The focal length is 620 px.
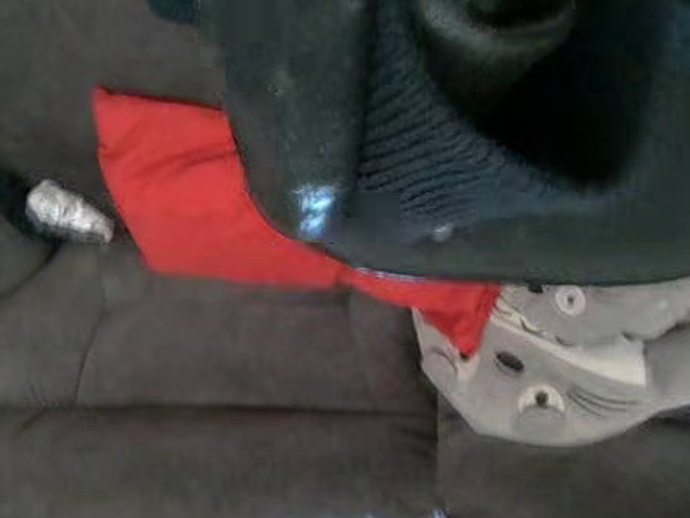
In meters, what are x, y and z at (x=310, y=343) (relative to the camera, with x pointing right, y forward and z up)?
(-0.057, 1.025, -0.137)

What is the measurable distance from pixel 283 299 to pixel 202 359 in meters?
0.177

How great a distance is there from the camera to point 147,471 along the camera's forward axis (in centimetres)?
107.0

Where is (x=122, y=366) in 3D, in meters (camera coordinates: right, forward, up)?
(-0.392, 1.100, -0.191)

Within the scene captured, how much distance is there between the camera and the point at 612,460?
949 millimetres

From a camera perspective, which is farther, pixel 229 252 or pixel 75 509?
pixel 75 509

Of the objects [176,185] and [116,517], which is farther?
[116,517]

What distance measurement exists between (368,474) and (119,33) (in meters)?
0.742

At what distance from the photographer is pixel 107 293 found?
1099mm

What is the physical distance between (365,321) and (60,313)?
1.825 ft

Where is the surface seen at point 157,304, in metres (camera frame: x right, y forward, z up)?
(-0.317, 1.057, -0.077)

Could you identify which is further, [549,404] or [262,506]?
[262,506]

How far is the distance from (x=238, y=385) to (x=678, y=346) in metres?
0.652

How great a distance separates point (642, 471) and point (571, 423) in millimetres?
196

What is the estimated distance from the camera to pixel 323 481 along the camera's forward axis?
102.8 cm

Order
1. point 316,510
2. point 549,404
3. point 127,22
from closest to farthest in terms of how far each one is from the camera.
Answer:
point 127,22 → point 549,404 → point 316,510

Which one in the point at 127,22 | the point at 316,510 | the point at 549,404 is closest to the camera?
the point at 127,22

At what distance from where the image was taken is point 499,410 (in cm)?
89.2

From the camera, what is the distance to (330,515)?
1039mm

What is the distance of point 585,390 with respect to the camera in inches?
32.07

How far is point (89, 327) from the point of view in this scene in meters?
1.110

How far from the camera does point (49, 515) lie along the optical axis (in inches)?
43.62

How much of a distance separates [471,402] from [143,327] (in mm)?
563
